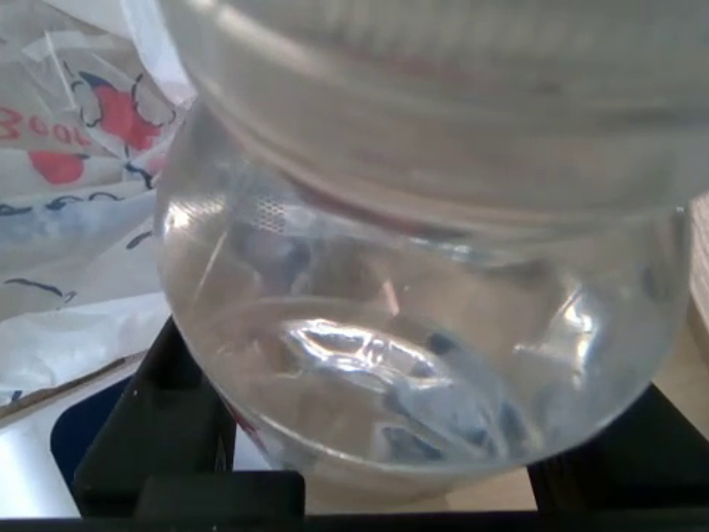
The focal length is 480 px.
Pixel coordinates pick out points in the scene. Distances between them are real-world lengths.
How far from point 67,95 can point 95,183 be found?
54 millimetres

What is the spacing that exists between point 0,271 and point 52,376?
6.7cm

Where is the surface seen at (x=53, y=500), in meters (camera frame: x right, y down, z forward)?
(-0.087, 0.068, 0.133)

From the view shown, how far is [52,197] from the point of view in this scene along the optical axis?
0.724 ft

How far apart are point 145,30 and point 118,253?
0.162 m

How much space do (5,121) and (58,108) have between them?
0.035m

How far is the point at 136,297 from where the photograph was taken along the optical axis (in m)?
0.156

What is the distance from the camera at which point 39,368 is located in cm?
13.4

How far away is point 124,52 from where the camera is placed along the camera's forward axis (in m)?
0.286

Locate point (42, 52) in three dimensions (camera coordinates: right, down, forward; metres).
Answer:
(-0.170, -0.116, 0.248)

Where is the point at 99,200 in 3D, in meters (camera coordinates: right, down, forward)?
(-0.125, -0.032, 0.227)

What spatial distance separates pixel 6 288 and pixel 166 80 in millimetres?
167

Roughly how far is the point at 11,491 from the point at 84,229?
0.377 feet

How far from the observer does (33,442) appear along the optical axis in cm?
13.5

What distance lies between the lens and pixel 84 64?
27.2 cm

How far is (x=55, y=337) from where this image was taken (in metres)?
0.140

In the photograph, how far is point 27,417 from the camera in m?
0.138

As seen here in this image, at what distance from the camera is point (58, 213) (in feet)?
0.692
